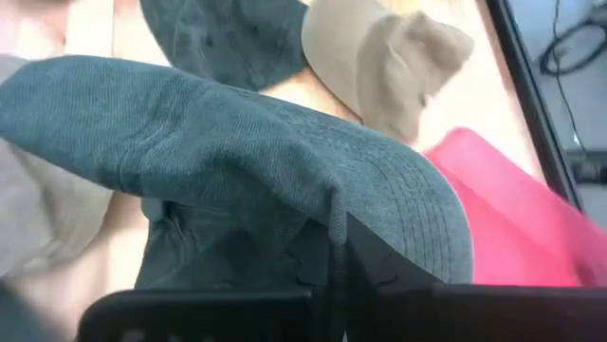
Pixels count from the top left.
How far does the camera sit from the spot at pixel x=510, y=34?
17.5 inches

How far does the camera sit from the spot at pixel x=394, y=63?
12.8 inches

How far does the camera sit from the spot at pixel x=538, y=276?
14.3 inches

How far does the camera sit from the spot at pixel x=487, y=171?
13.6 inches

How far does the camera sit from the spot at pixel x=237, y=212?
5.3 inches

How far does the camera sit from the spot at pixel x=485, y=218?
14.7 inches

